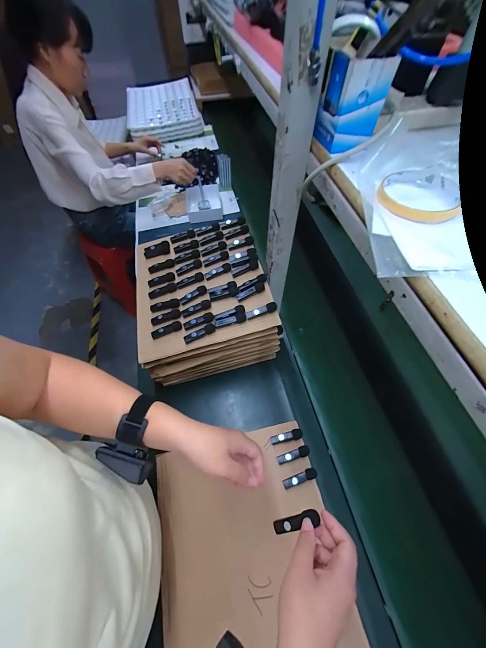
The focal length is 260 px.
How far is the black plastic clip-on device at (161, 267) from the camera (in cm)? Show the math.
Edge pixels: (148, 271), (174, 261)
Real size across the view ≈ 6.6 cm
Apparent size = sqrt((174 - 148)^2 + (271 - 261)^2) = 28 px
Depth = focal length * real size / apparent size = 260 * 6.6 / 28 = 61.3 cm
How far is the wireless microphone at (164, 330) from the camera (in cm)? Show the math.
Edge pixels: (151, 335), (181, 324)
Real size across the view ≈ 6.8 cm
Apparent size = sqrt((181 - 151)^2 + (335 - 324)^2) = 32 px
Depth = focal length * real size / apparent size = 260 * 6.8 / 32 = 55.2 cm
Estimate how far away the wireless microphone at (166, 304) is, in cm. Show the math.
Edge pixels: (150, 309), (179, 302)
Real size across the view ≈ 6.7 cm
Apparent size = sqrt((179 - 150)^2 + (309 - 302)^2) = 30 px
Depth = focal length * real size / apparent size = 260 * 6.7 / 30 = 58.1 cm
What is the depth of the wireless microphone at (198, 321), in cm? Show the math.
Edge pixels: (184, 328), (213, 315)
Real size across the view ≈ 6.7 cm
Apparent size = sqrt((213 - 184)^2 + (328 - 315)^2) = 32 px
Depth = focal length * real size / apparent size = 260 * 6.7 / 32 = 54.4 cm
